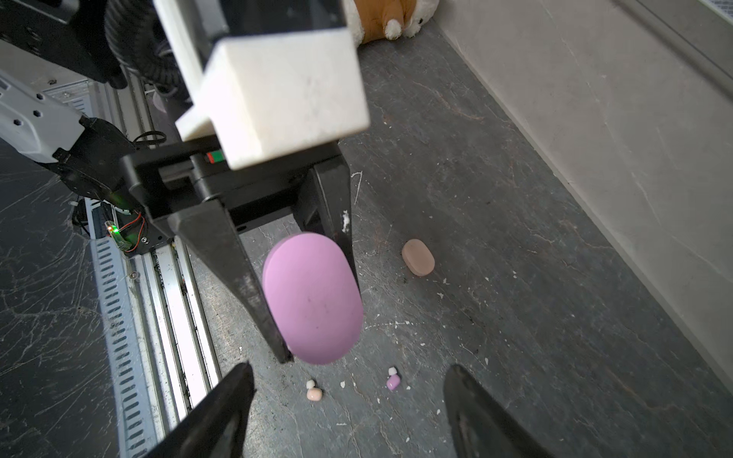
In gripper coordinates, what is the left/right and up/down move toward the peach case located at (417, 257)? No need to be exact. Right by 11 cm, down by 14 cm
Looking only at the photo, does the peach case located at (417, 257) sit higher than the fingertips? Yes
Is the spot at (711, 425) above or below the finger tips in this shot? Below
